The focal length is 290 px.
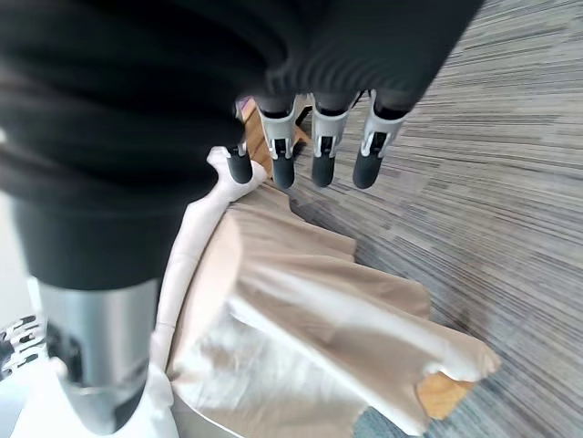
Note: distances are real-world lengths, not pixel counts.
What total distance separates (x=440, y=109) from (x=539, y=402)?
91.3 cm

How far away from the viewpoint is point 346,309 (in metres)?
0.479

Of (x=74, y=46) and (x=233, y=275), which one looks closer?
(x=74, y=46)

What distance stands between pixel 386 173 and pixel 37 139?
3.752 ft

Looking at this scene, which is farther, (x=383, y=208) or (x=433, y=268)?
(x=383, y=208)

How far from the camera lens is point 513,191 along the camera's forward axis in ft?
2.398

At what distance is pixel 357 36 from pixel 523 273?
79.4 centimetres

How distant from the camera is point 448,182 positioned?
0.877 m

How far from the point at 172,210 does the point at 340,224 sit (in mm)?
1105

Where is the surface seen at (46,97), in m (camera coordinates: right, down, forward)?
(-0.037, -0.022, 0.046)

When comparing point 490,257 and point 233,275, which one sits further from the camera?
point 490,257

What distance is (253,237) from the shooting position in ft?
1.821

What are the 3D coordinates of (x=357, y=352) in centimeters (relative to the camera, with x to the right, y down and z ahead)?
(13.4, 20.1, 48.4)

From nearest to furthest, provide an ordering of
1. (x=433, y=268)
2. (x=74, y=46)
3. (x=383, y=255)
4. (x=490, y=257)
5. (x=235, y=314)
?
(x=74, y=46) → (x=235, y=314) → (x=490, y=257) → (x=433, y=268) → (x=383, y=255)

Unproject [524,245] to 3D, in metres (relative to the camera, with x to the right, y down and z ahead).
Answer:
(0.567, 0.028, 0.662)

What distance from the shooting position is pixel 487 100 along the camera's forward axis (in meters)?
0.902

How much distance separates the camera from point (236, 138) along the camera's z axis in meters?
0.069

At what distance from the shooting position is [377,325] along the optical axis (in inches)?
19.01

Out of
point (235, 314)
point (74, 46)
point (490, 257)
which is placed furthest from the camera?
point (490, 257)

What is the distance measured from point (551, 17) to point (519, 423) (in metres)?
1.138

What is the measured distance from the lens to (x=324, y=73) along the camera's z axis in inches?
2.74

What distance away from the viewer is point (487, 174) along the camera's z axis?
80.1cm

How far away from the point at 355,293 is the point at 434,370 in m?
0.197
